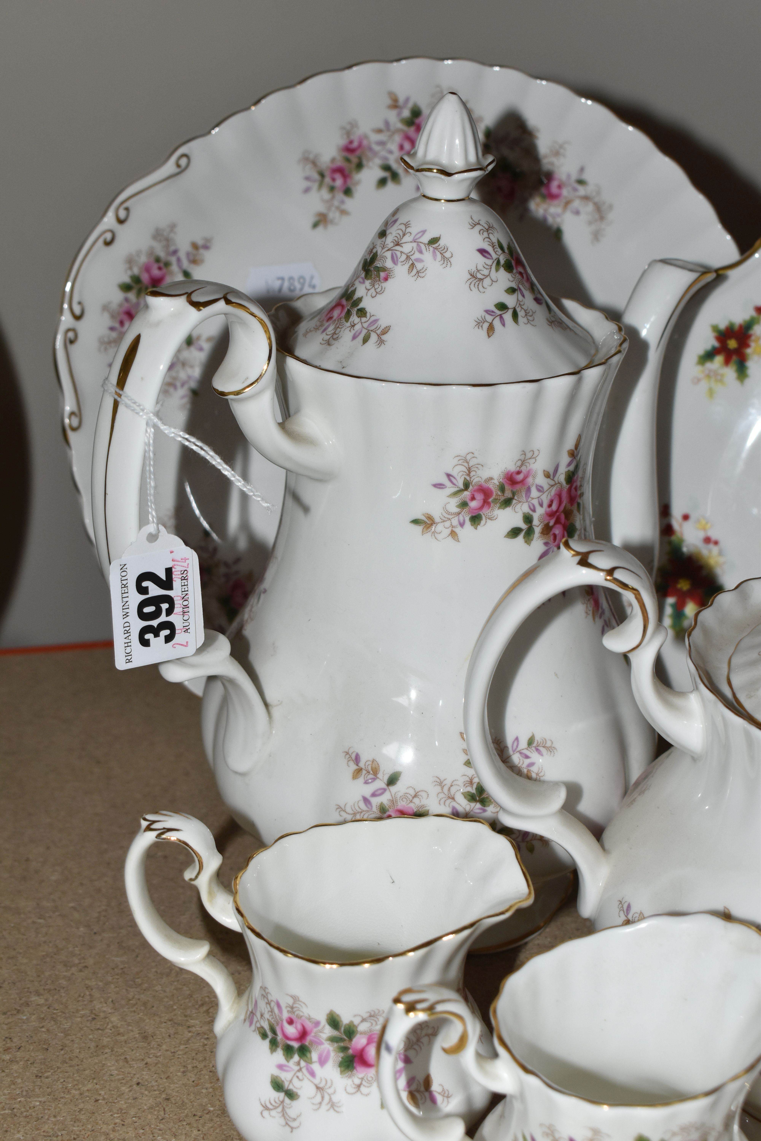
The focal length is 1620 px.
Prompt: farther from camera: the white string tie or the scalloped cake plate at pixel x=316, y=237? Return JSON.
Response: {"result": "scalloped cake plate"}

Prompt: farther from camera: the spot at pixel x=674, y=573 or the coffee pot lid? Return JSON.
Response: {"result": "spot at pixel x=674, y=573"}

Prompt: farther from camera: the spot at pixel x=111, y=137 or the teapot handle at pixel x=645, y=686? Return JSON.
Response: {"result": "spot at pixel x=111, y=137"}

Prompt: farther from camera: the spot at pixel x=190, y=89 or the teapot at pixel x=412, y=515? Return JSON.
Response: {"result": "spot at pixel x=190, y=89"}

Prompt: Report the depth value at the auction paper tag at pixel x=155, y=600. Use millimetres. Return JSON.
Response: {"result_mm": 441}

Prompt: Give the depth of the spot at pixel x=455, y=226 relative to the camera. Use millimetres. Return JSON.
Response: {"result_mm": 444}

